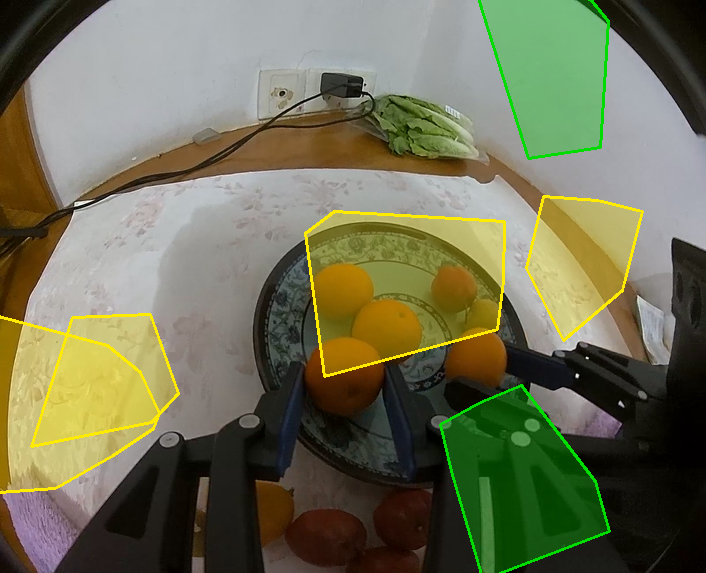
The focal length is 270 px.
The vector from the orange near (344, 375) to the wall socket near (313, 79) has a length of 47.7 cm.
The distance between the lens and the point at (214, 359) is 13.5 cm.
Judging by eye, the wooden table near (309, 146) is 31.8 cm from the camera.
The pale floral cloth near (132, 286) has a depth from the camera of 15.0 cm.
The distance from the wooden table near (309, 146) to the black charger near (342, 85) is 13.3 cm.
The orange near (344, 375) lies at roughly 10.4 cm from the camera.
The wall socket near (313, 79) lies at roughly 34.6 cm from the camera.
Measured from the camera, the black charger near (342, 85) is 31.9 cm away.
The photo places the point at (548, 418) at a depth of 8.0 cm.
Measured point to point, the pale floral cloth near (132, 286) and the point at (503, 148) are 67.1 cm apart.
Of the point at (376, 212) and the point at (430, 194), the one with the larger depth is the point at (430, 194).
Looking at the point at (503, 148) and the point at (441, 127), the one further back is the point at (503, 148).
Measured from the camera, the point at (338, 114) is 42.6 cm away.
